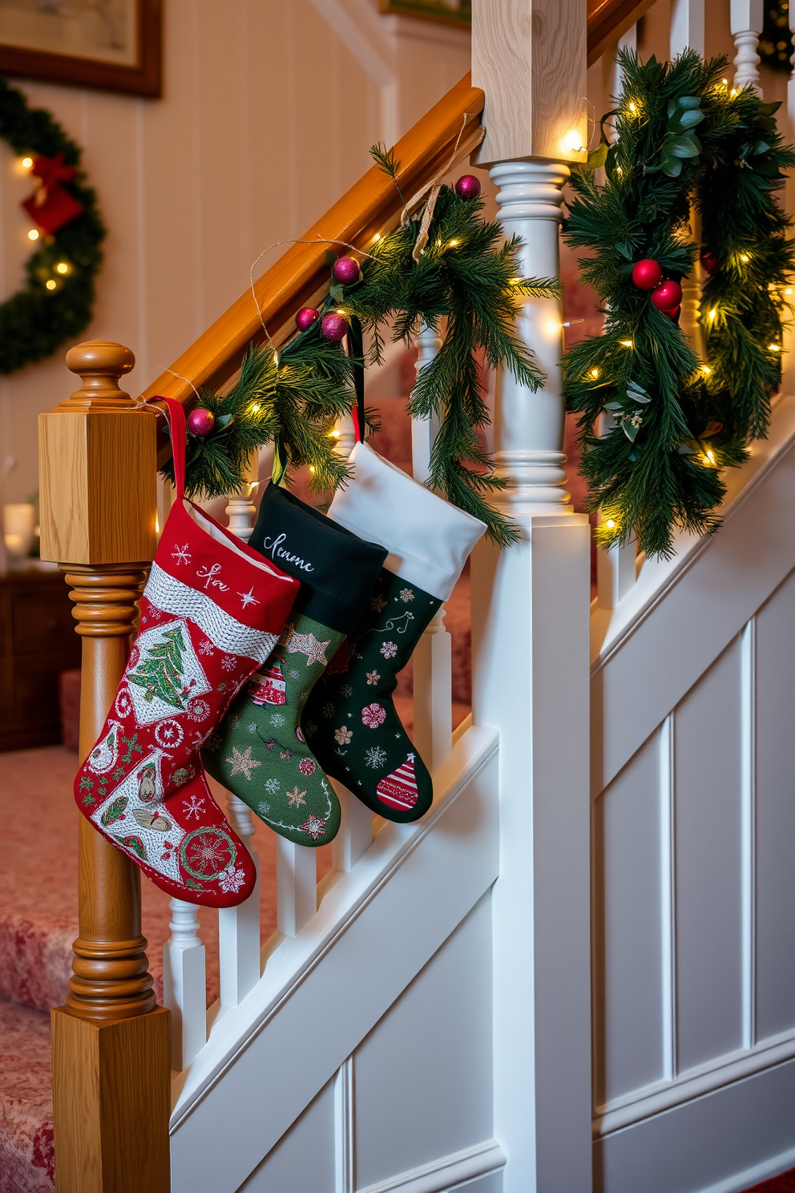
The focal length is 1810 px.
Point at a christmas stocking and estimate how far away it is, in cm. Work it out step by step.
Location: (183, 704)
Edges: (161, 887), (183, 410)
Apparent size = √((183 - 161)² + (887 - 410)²) = 478 px
Actual size ≈ 47.0 cm
Depth = focal length · actual size / apparent size = 1810 · 47.0 / 478 = 178.0 cm
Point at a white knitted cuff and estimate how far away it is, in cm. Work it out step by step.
Location: (405, 523)
Edges: (350, 462), (460, 571)
Apparent size = √((460 - 350)² + (571 - 462)²) = 155 px
Actual size ≈ 16.2 cm
Depth = focal length · actual size / apparent size = 1810 · 16.2 / 155 = 189.2 cm
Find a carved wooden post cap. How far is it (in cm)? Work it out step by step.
Location: (100, 376)
Edges: (99, 340), (100, 410)
Apparent size = √((100 - 99)² + (410 - 340)²) = 70 px
Actual size ≈ 7.0 cm
Depth = focal length · actual size / apparent size = 1810 · 7.0 / 70 = 181.0 cm
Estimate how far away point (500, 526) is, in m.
2.00
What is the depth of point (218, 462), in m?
1.87
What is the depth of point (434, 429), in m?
2.01
